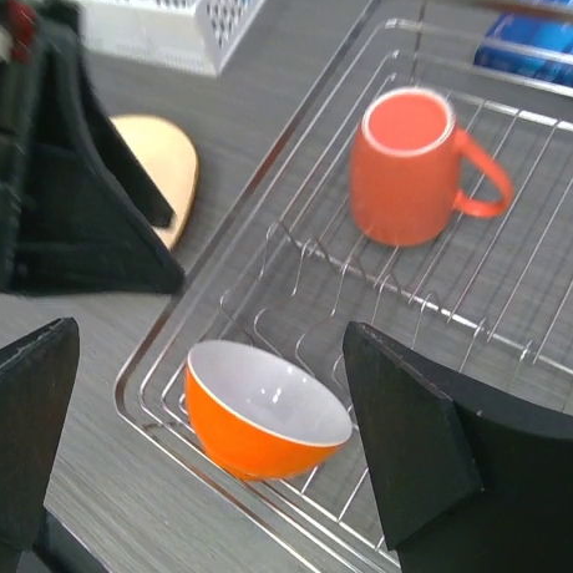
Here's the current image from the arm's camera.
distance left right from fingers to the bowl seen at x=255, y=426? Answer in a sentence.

The lateral shift required before the jaws line up with the bowl seen at x=255, y=426 is 2.4 cm right.

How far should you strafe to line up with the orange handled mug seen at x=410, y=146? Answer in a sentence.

Lining my fingers up with the orange handled mug seen at x=410, y=146 takes a sideways move of 12.5 cm right.

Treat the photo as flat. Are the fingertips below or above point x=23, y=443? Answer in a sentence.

The fingertips appear above point x=23, y=443 in the photo.

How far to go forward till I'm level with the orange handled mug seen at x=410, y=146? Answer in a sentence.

The remaining forward travel before the fingers are even with the orange handled mug seen at x=410, y=146 is 17.9 cm.

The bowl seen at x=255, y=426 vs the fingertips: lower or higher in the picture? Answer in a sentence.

In the picture, the bowl seen at x=255, y=426 appears lower than the fingertips.

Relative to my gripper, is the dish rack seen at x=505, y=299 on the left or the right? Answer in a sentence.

The lateral correction needed for the dish rack seen at x=505, y=299 is to the right.

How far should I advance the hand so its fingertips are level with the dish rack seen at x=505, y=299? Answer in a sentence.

For the fingertips to be even with the dish rack seen at x=505, y=299, the arm must advance 14.7 cm.

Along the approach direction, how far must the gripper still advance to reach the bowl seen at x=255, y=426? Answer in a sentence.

Depth-wise, along the approach, the bowl seen at x=255, y=426 lies in front of the fingers by 2.4 cm.

